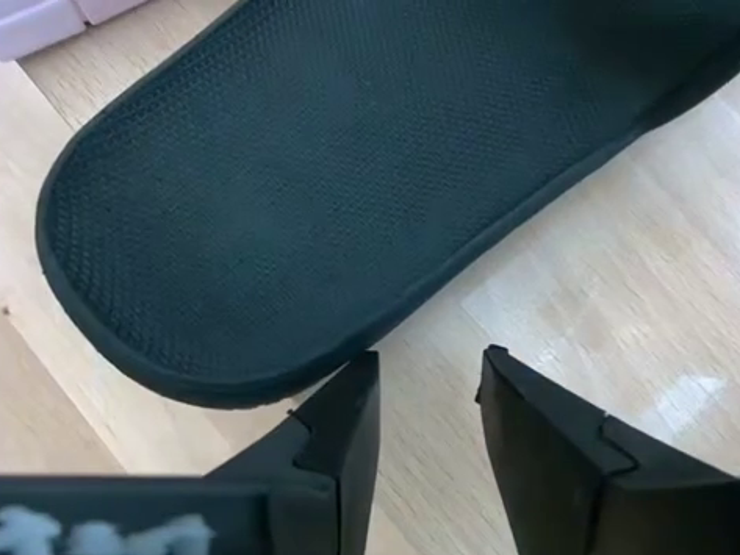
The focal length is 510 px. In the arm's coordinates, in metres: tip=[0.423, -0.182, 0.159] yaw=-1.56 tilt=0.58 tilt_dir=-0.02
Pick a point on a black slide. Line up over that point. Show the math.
Black slide: at (305, 171)
Where the gripper would land: (419, 374)
Gap right in the picture: about -0.027 m
Gap up in the picture: about 0.040 m
Picture right, in the arm's axes = (cos(yaw), sin(yaw)) = (cos(-1.56), sin(-1.56)) = (0.011, -1.000)
Picture up, in the arm's axes = (-sin(yaw), cos(yaw)) = (1.000, 0.011)
Move = gap right * picture right + gap up * picture up = -0.027 * (0.011, -1.000) + 0.040 * (1.000, 0.011) = (0.040, 0.027) m
Goal = tip + move = (0.423, -0.182) + (0.040, 0.027) = (0.463, -0.155) m
Length of the move = sqrt(0.040^2 + 0.027^2) = 0.048 m
Lined up to begin with (within 0.02 m)? 0.048 >= 0.02, so no
